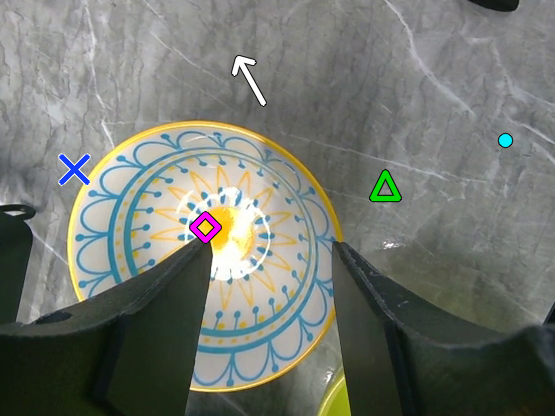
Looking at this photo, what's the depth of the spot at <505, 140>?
19 centimeters.

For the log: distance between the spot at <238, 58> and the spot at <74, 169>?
12 centimeters.

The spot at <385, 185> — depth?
21 centimeters.

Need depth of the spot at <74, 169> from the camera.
23 centimeters.

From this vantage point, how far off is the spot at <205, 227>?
22 centimeters.

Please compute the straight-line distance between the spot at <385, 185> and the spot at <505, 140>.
6 centimeters.

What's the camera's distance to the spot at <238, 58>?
20 centimeters.

